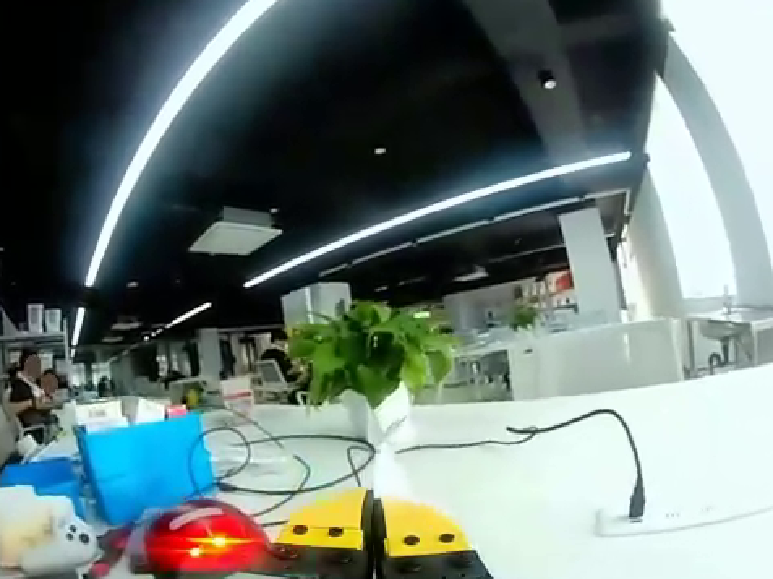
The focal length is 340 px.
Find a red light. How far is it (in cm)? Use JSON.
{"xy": [198, 542], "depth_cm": 14.7}
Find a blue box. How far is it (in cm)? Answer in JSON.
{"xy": [141, 469], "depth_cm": 38.3}
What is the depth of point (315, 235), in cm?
442.1
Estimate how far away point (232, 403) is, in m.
1.126
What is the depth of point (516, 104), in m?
2.308
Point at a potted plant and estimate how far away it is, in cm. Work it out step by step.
Location: (368, 354)
Edge pixels: (332, 401), (399, 310)
Span in the image = sqrt((399 - 332)^2 + (401 - 310)^2) = 113 px
Physical span: about 23.3 cm
Distance from the camera = focal length * physical span / span in the image = 340 * 23.3 / 113 = 70.1 cm
